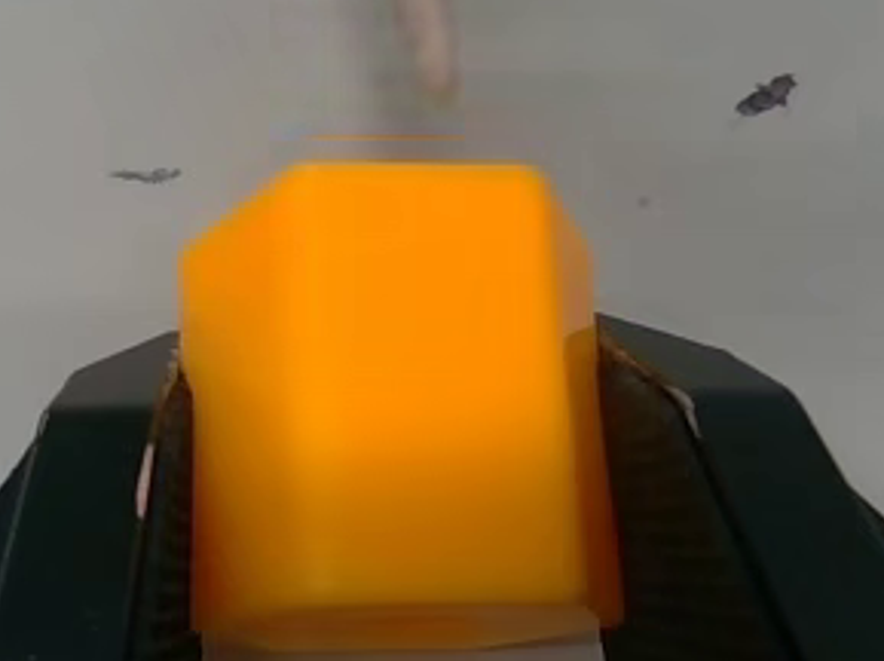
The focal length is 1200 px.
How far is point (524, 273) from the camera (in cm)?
7.9
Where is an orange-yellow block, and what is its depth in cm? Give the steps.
Pixel: (399, 402)
Edges: (193, 415), (596, 396)
Span in pixels = √((596 − 193)² + (415 − 396)²) = 403 px
Actual span ≈ 2.7 cm
Distance = focal length × actual span / span in pixels = 1200 × 2.7 / 403 = 8.0 cm
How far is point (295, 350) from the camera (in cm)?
7.6
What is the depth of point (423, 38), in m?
0.101
